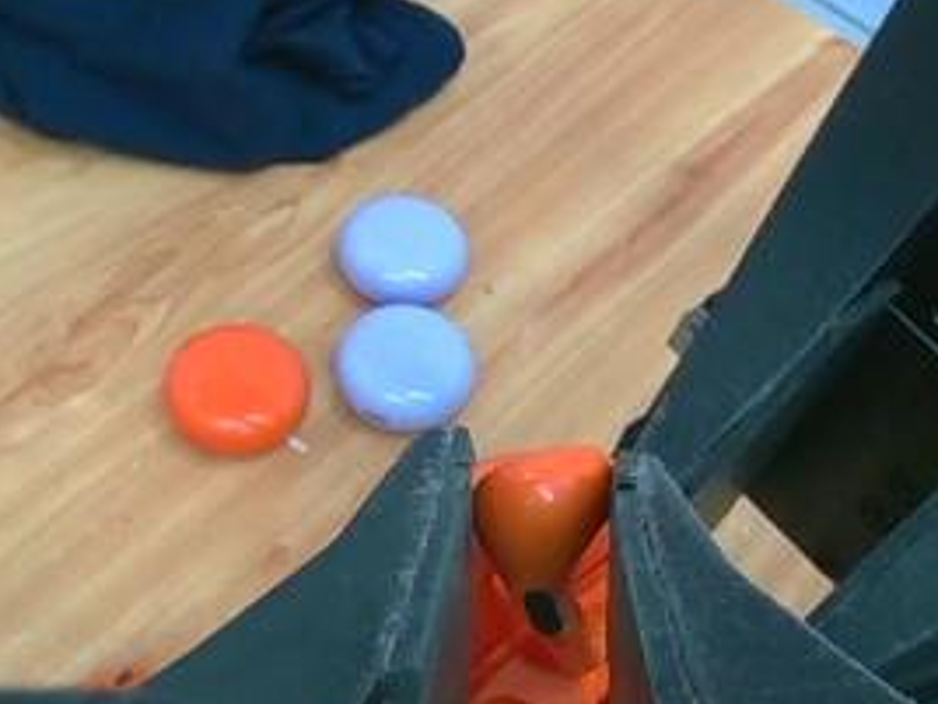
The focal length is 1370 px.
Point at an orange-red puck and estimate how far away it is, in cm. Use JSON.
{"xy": [239, 390], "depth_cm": 46.1}
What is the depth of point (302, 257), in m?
0.528
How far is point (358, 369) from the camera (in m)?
0.479
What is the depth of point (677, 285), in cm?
56.4
